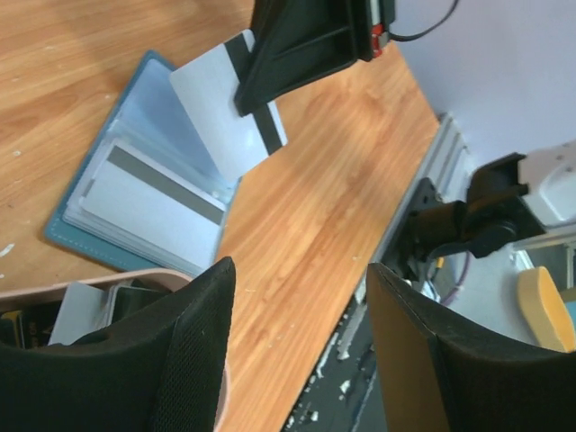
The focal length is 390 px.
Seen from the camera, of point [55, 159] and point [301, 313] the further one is point [301, 313].
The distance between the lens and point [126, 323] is 8.9 centimetres.
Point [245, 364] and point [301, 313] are 6.8 centimetres apart.
